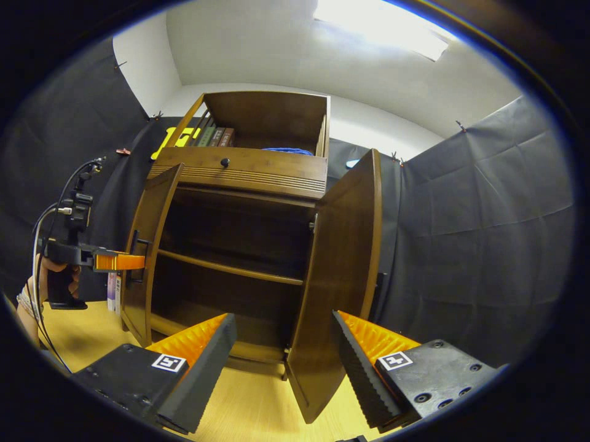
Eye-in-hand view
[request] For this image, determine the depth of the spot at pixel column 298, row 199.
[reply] 51.9 cm
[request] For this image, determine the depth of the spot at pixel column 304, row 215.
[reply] 64.9 cm
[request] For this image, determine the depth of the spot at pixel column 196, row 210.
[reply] 82.9 cm
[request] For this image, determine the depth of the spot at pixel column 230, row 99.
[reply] 73.9 cm
